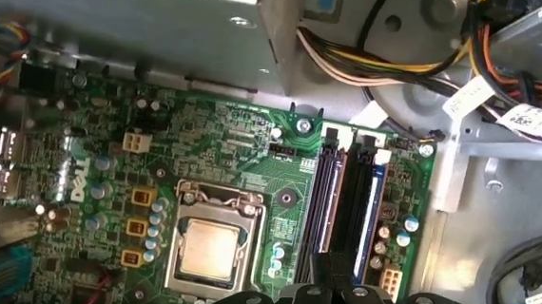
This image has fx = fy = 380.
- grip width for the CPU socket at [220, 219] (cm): 4.9
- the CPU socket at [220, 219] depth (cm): 21.6
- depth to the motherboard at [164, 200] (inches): 8.6
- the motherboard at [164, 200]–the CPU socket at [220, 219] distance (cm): 3.5
